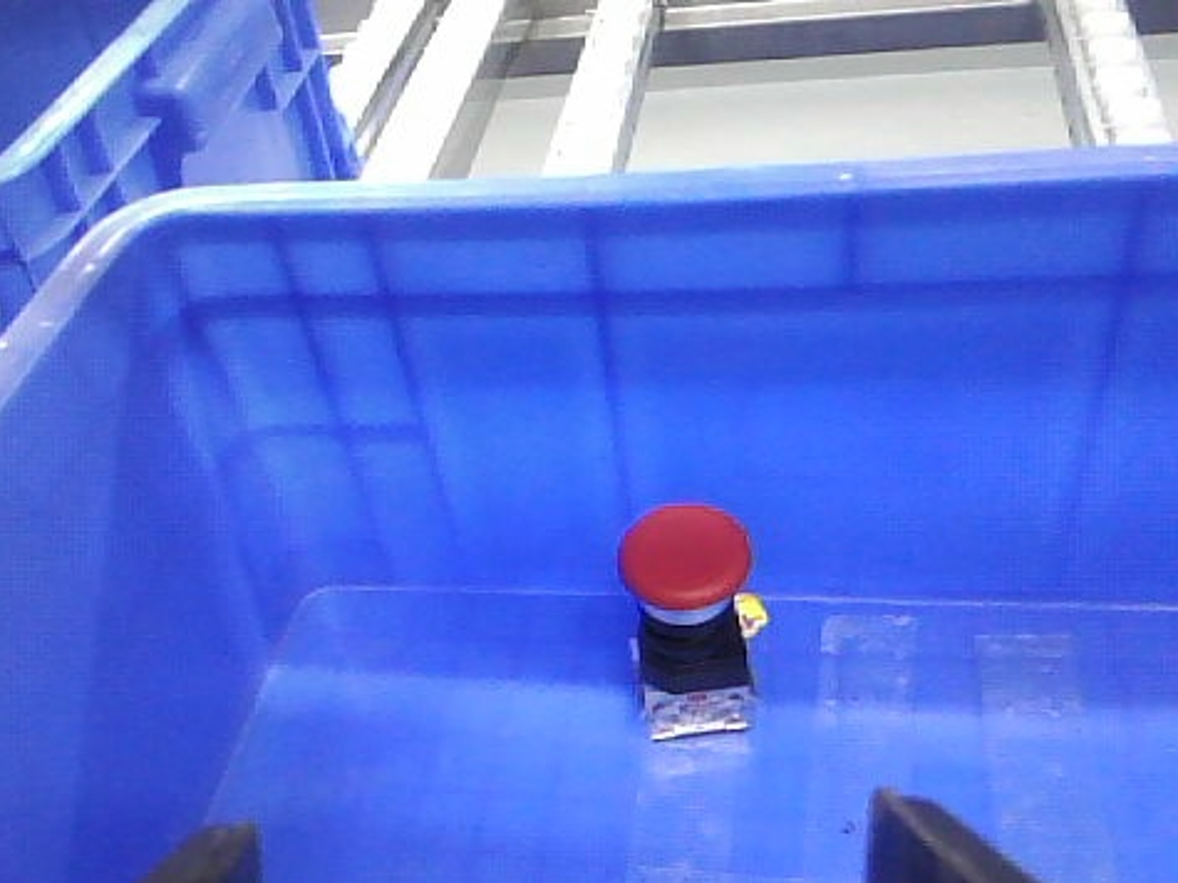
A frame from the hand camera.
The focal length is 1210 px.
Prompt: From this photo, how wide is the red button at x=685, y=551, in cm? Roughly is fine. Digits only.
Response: 4

